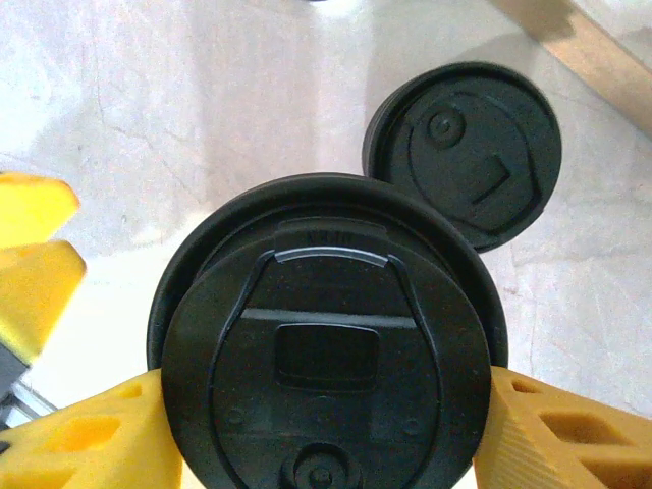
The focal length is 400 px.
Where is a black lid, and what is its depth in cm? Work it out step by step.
Location: (465, 138)
Opposite edges: (395, 91), (549, 197)
Apparent span = √((549 - 395)² + (197 - 91)²) = 187 px
Actual span ≈ 8.1 cm
Distance = focal length × actual span / apparent span = 400 × 8.1 / 187 = 17.3 cm
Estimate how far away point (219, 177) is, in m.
0.271
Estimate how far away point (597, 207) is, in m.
0.225
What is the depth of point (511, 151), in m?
0.168
